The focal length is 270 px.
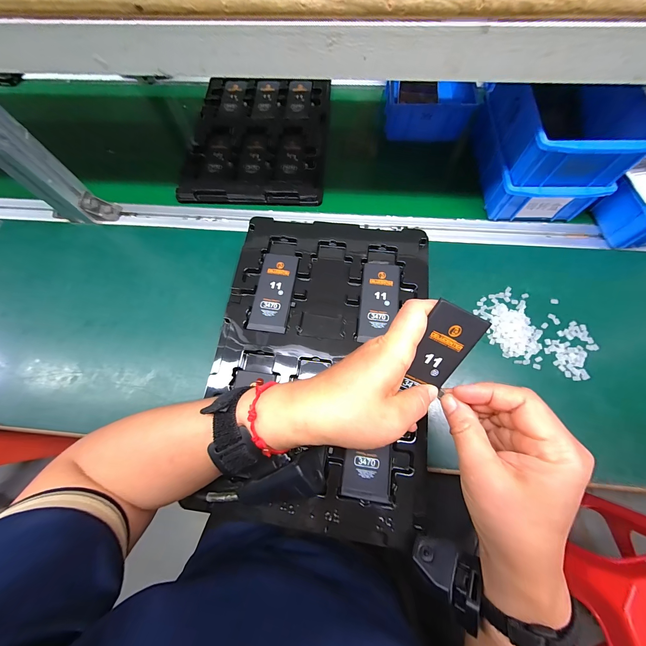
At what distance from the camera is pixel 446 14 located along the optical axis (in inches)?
8.32

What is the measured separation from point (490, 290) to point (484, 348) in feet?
0.271

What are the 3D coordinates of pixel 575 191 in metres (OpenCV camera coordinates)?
(0.323, -0.168, 0.351)

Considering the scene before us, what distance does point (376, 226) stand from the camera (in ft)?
1.365

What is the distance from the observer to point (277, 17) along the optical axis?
0.726ft

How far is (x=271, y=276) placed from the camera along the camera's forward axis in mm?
332

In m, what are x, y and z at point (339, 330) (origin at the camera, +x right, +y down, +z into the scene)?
(0.019, 0.009, 0.310)

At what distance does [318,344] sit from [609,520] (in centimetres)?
108.4

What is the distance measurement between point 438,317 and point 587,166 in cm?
31.4

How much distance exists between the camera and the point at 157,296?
14.79 inches

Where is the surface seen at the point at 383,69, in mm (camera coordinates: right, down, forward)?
(54, -227, 246)

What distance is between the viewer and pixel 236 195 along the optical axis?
428mm

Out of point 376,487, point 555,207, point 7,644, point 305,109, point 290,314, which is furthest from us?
point 305,109

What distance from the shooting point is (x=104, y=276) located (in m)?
0.385

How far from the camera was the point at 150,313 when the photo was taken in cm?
36.5

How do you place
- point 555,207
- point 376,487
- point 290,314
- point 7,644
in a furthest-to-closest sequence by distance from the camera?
1. point 555,207
2. point 290,314
3. point 376,487
4. point 7,644

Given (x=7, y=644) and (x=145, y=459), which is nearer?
(x=7, y=644)

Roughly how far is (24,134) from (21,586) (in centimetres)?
45.0

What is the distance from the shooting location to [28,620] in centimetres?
13.4

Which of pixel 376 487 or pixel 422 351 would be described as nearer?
pixel 422 351

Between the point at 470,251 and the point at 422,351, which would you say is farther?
the point at 470,251

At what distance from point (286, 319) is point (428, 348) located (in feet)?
0.540

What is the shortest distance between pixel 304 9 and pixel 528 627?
0.462m
